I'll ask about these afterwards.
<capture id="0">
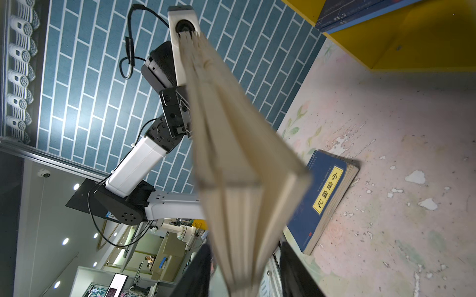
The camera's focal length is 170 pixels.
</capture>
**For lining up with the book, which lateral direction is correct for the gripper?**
Right.

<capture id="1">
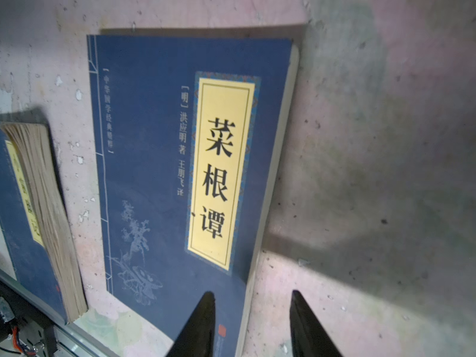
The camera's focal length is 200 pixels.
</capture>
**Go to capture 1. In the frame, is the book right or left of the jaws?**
Left.

